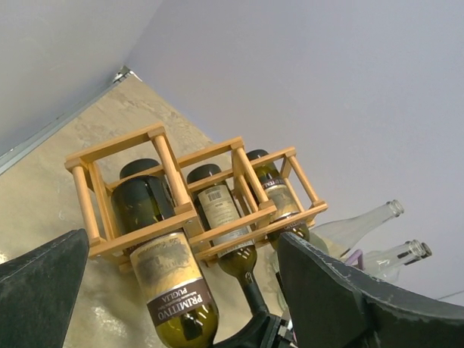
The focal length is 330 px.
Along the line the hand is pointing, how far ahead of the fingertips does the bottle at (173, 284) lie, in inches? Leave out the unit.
2.9

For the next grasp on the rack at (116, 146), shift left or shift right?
left

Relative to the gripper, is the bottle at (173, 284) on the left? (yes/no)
Yes.

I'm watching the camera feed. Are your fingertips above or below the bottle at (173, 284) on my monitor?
Above.

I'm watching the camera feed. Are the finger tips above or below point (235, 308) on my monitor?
Above.

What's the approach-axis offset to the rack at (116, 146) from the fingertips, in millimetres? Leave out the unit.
220

